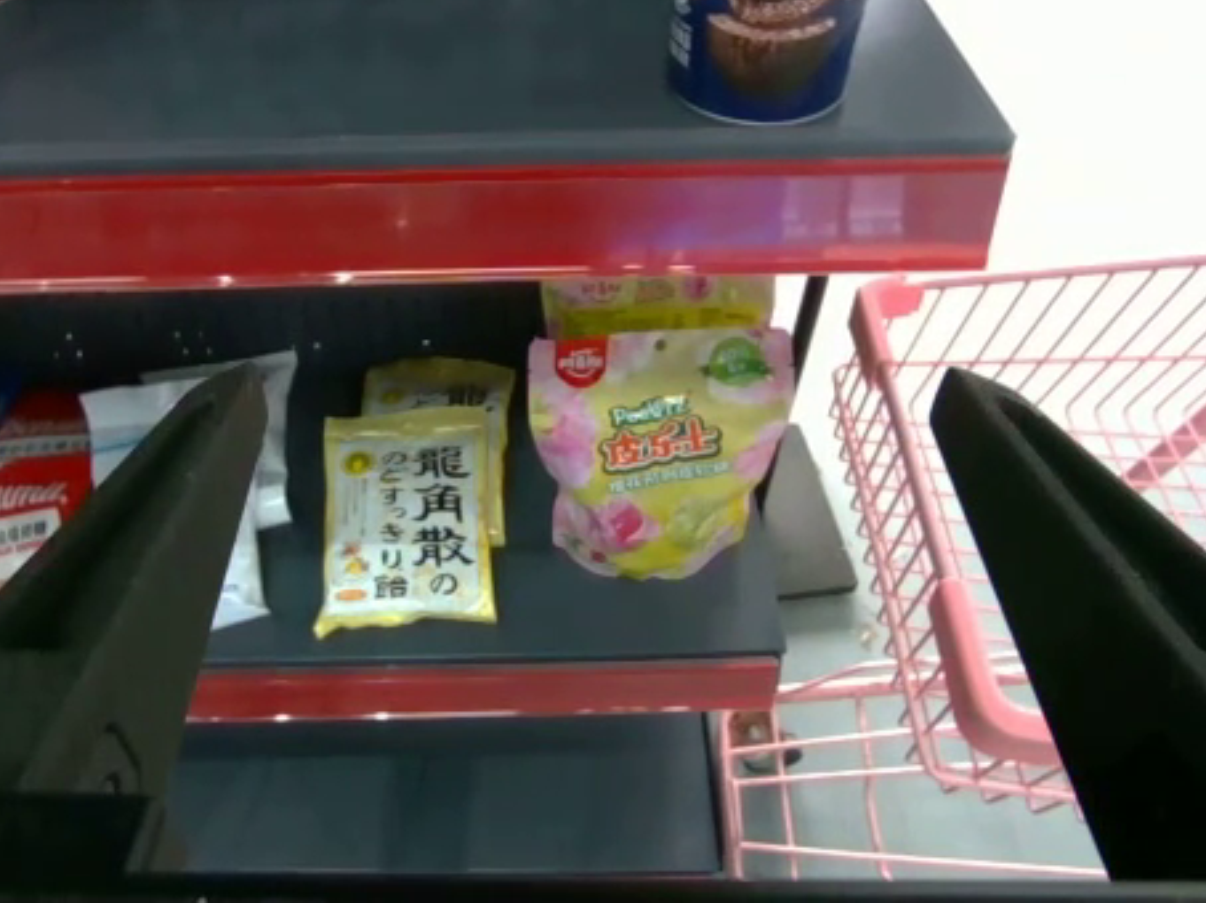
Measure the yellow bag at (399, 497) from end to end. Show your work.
True span ≈ 17.4 cm
Edge pixels: (396, 412), (405, 622)
Span in pixels = √((405 − 396)² + (622 − 412)²) = 210 px
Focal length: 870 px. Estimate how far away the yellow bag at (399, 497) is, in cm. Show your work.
Distance = focal length × true span / span in pixels = 870 × 17.4 / 210 = 72.1 cm
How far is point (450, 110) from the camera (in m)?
0.32
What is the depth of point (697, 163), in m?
0.30
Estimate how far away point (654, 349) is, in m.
0.58
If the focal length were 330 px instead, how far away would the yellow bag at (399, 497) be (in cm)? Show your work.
Distance = focal length × true span / span in pixels = 330 × 17.4 / 210 = 27.3 cm
